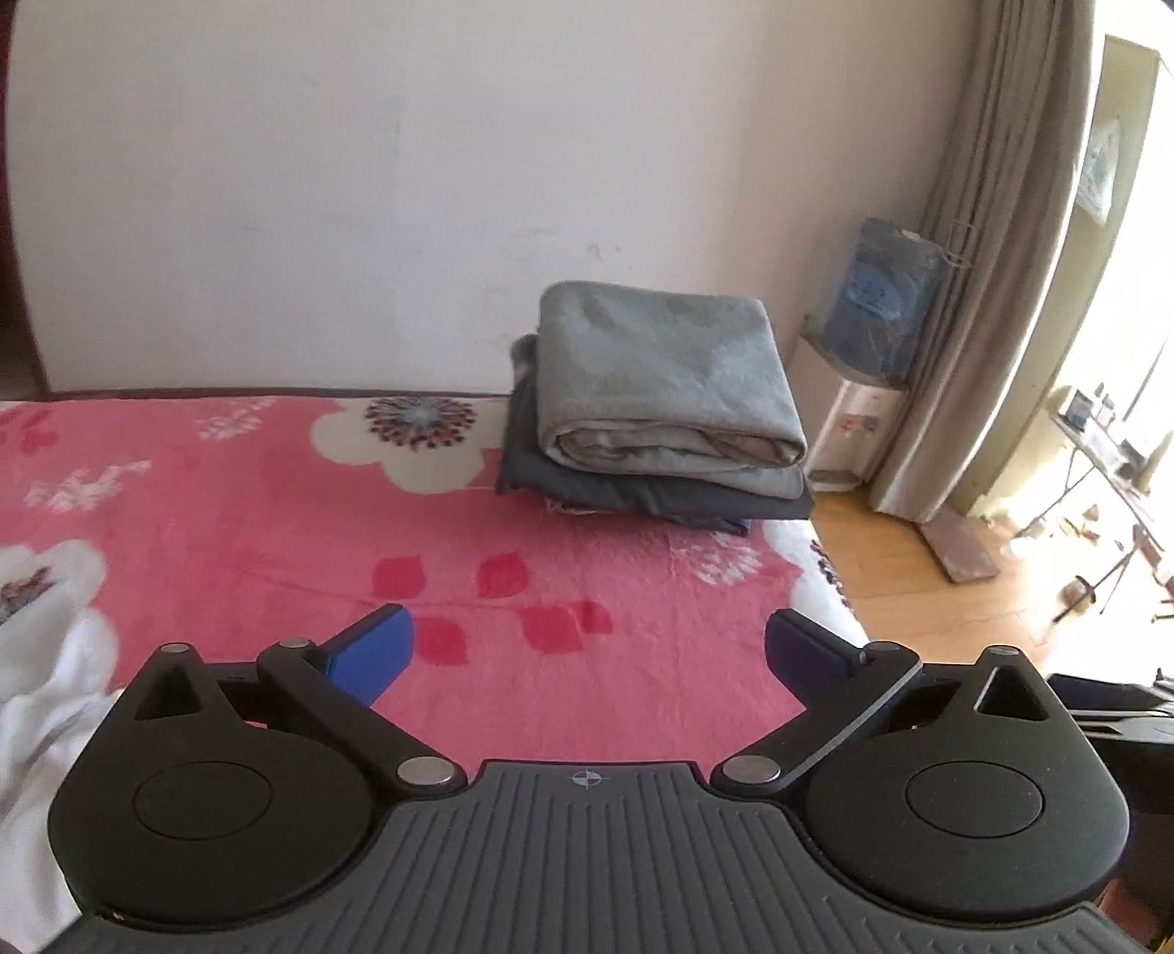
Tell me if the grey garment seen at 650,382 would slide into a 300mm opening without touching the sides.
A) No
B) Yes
B) Yes
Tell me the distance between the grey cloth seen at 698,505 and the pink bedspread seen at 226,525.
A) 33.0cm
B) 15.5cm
A) 33.0cm
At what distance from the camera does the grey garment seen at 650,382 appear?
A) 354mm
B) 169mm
A) 354mm
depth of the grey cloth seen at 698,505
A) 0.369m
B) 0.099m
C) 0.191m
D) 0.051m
A) 0.369m
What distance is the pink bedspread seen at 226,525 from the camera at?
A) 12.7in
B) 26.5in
A) 12.7in
